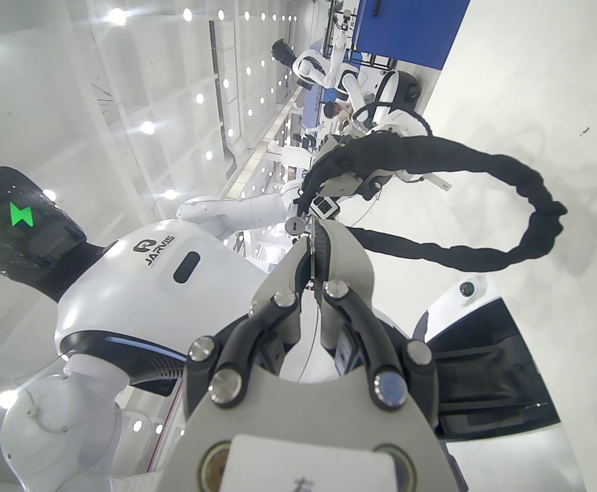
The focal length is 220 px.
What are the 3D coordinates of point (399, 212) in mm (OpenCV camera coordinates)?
(945, -221, 2111)

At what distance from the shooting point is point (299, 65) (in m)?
2.372

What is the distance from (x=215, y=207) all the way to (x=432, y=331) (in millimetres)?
845

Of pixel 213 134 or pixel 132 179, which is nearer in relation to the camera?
pixel 132 179

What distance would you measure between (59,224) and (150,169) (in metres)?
3.947

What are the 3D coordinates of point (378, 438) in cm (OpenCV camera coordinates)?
(1.8, 4.7, 4.9)

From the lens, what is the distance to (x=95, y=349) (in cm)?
32.5

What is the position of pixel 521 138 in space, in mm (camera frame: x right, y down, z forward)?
(322, -141, 302)

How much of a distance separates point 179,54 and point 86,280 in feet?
15.830

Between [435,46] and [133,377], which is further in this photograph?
[435,46]

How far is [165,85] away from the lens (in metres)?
3.513

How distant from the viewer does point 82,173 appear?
2623 mm

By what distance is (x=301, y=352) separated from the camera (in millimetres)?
424

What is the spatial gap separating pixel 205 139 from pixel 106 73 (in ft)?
7.032

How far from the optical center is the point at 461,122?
17.99 inches

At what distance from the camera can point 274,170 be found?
251.77 inches

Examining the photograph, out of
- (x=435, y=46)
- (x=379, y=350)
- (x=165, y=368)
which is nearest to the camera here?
(x=379, y=350)

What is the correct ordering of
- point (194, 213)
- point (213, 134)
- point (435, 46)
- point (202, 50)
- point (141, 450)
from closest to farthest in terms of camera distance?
point (194, 213) < point (435, 46) < point (141, 450) < point (202, 50) < point (213, 134)

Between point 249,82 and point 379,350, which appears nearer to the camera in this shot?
point 379,350

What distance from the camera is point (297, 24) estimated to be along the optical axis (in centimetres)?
532.3

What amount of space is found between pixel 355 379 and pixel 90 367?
45.7 centimetres

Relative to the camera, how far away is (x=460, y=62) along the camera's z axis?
0.490 m

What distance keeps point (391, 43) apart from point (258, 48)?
6105mm
